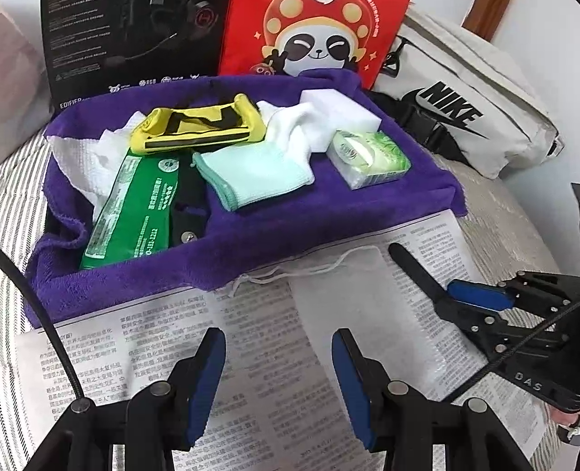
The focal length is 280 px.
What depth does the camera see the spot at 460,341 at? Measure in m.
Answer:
0.174 m.
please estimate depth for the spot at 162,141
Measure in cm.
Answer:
I'd say 17.8 cm.
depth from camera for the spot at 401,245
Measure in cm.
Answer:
Around 20.9 cm.
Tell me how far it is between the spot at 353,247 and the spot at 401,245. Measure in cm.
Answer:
~4.4 cm
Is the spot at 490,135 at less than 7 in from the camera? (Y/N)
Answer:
N
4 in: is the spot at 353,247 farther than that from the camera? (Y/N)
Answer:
Y
